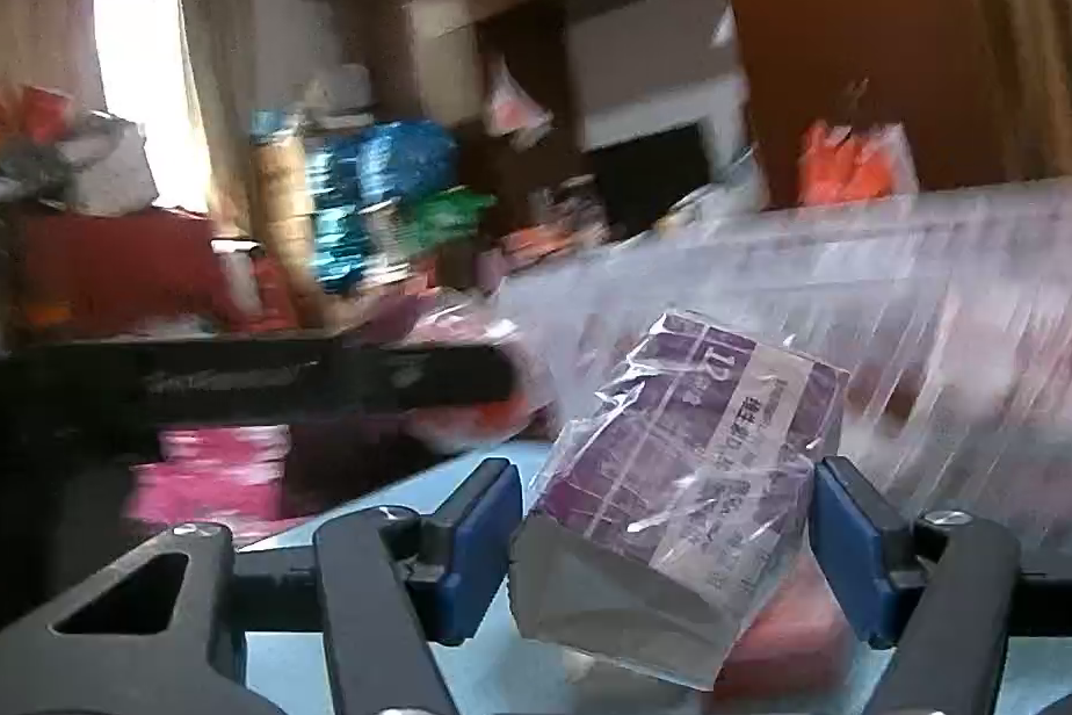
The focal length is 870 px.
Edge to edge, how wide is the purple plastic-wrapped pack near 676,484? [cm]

4 cm

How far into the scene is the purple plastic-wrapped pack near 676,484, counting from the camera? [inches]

5 in

